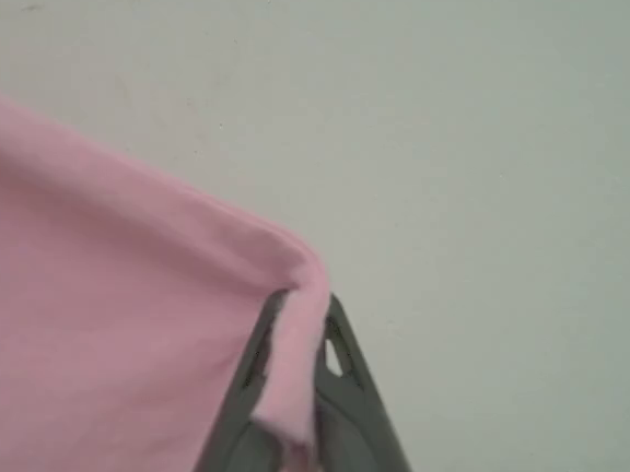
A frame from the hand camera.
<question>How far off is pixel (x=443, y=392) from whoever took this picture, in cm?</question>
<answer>22.5cm.</answer>
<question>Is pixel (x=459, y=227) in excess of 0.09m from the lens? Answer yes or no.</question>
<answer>Yes.</answer>
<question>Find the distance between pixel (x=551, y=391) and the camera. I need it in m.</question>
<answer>0.230m.</answer>
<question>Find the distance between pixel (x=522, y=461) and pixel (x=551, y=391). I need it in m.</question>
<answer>0.033m.</answer>
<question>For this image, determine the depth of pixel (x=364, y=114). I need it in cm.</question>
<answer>22.0cm.</answer>
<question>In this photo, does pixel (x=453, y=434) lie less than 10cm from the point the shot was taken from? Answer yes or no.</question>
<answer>No.</answer>
